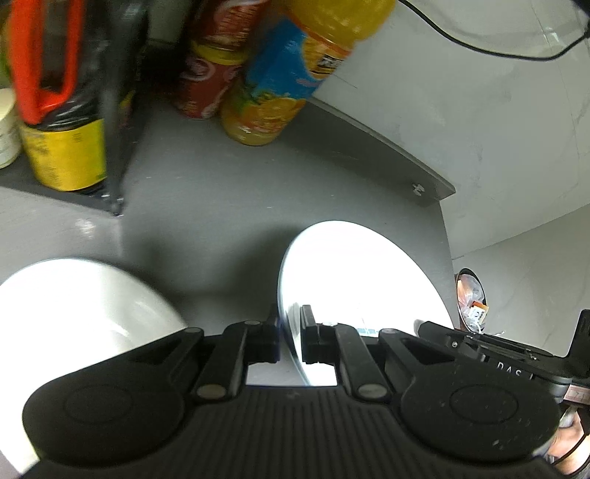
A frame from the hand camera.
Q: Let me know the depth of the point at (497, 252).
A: The point at (497, 252) has a depth from the camera of 82.8 cm.
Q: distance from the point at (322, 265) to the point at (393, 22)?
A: The vector from the point at (322, 265) to the point at (393, 22) has a length of 28.3 cm.
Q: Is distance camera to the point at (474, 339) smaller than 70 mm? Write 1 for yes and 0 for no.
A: 0
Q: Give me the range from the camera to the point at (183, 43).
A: In this image, the depth of the point at (183, 43) is roughly 21.1 cm.
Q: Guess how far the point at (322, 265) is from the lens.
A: From the viewpoint of this photo, the point at (322, 265) is 18.4 cm away.
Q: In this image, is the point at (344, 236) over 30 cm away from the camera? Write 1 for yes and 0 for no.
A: 0
